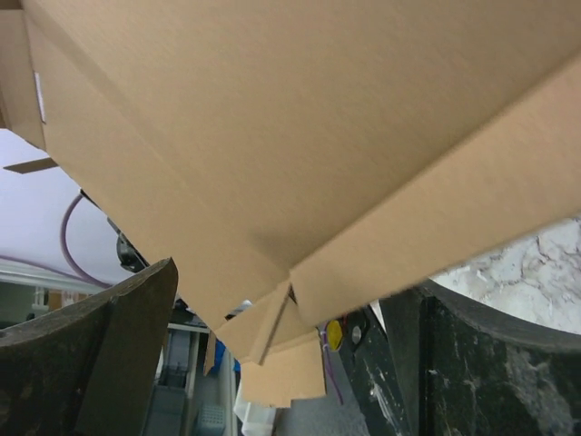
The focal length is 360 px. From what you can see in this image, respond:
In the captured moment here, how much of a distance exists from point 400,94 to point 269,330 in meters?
0.151

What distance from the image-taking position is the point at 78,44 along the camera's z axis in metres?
0.171

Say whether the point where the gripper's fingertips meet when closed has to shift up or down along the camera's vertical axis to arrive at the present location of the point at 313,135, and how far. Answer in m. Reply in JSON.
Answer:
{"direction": "up", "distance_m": 0.046}

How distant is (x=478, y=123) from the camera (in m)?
0.086

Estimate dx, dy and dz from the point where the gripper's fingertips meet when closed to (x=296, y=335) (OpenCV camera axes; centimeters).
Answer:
(0.9, 4.5, 4.7)

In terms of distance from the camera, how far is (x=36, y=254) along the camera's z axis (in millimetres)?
819

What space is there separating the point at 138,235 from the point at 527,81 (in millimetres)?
261

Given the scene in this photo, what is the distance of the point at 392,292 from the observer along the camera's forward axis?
0.335ft

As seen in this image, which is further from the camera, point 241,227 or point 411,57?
point 241,227

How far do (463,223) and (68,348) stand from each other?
9.1cm

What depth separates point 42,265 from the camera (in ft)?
2.743

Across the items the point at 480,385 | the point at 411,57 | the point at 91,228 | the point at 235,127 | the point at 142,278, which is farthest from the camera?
the point at 91,228

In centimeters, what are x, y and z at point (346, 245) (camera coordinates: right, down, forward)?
(1.8, 0.9, 12.0)

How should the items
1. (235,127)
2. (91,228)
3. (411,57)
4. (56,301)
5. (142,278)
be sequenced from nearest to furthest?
(411,57)
(142,278)
(235,127)
(91,228)
(56,301)

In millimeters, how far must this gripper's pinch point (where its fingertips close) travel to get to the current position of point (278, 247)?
18

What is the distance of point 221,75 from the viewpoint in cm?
12.9

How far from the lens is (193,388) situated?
2.480 m

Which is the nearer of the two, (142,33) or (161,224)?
(142,33)

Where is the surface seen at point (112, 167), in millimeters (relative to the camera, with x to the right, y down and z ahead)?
(-116, -33, 228)

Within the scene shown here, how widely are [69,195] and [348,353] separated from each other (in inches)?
25.95

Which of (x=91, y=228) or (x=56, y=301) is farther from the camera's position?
(x=56, y=301)

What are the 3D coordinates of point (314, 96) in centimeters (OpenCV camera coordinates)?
(0.7, -3.8, 11.1)

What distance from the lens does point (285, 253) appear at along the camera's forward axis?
16.6cm

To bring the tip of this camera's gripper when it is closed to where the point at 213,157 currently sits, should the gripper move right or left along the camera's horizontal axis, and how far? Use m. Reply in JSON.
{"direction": "left", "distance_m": 0.028}

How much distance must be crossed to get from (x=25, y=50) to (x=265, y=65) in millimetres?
173

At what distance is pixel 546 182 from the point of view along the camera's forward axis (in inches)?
2.72
